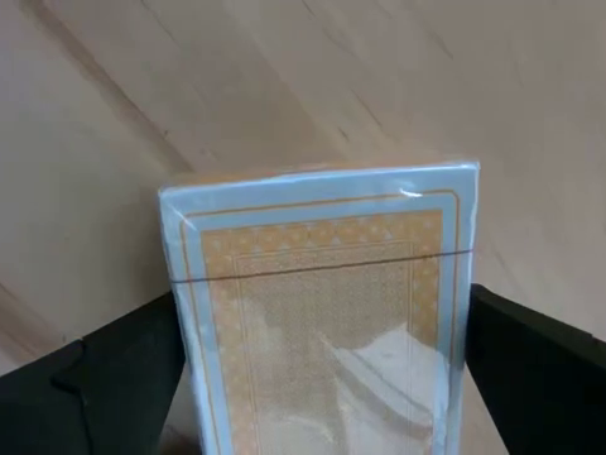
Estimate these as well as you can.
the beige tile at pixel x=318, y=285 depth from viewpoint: 8.7 cm.
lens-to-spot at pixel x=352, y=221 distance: 8.3 cm.
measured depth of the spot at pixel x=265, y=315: 8.7 cm.
